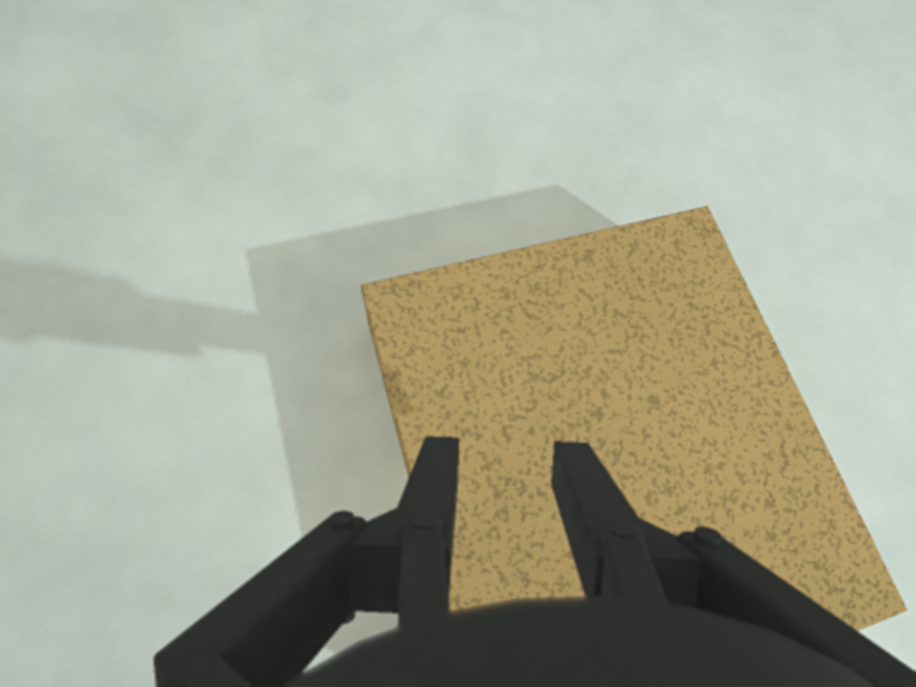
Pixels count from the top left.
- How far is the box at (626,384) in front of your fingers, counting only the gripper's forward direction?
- 0.054 metres
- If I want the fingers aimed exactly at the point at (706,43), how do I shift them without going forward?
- 0.130 metres right, then 0.178 metres up
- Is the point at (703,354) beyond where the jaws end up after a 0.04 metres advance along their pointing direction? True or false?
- true
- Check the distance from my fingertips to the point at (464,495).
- 0.039 metres
